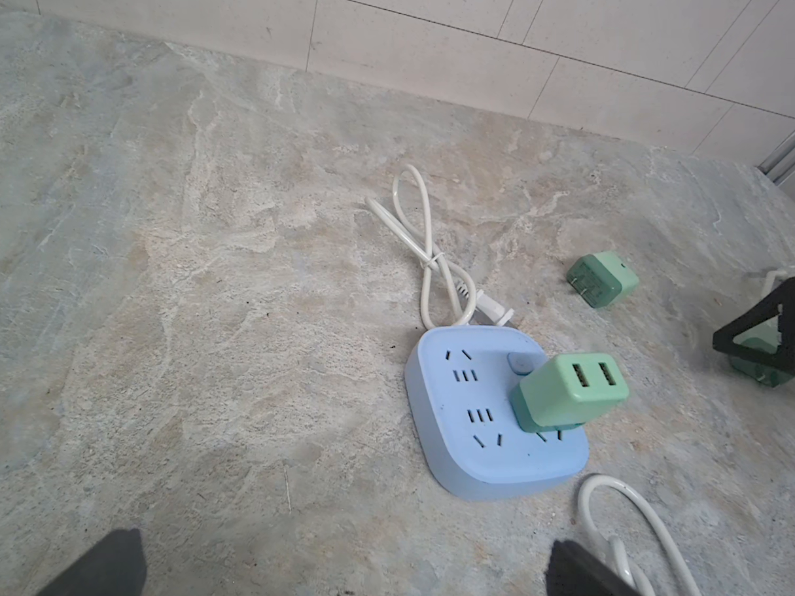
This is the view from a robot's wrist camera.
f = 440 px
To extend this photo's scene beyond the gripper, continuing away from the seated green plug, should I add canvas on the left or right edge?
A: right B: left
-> B
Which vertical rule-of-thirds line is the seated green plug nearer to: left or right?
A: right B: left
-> A
